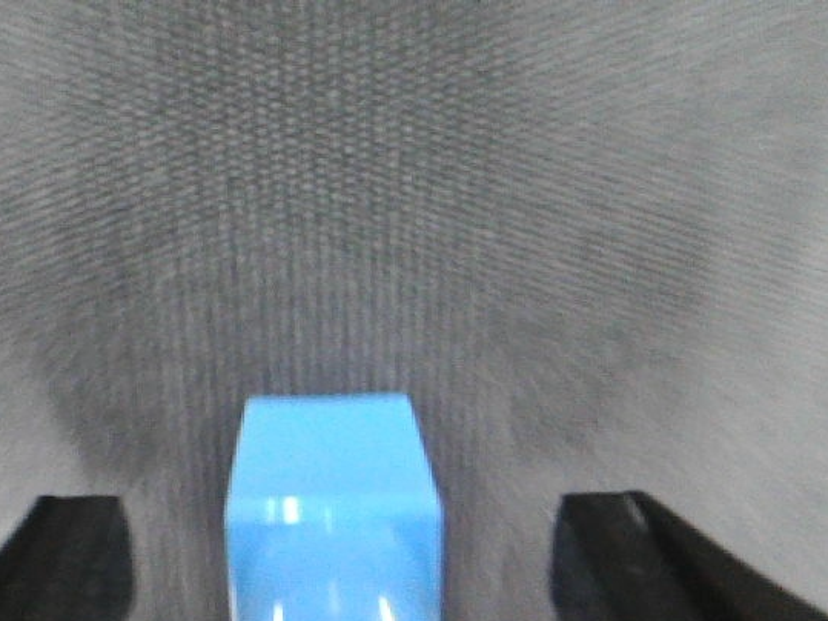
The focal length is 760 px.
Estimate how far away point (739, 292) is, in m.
0.135
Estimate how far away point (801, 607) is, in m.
0.078
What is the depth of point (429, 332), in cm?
13.9
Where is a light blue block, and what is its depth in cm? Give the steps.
Position in the image: (332, 511)
Endpoints: (228, 570), (442, 563)
Size in pixels = √((442 − 228)² + (570 − 563)²) = 214 px
Physical size ≈ 3.0 cm
Distance = focal length × physical size / size in pixels = 760 × 3.0 / 214 = 10.7 cm
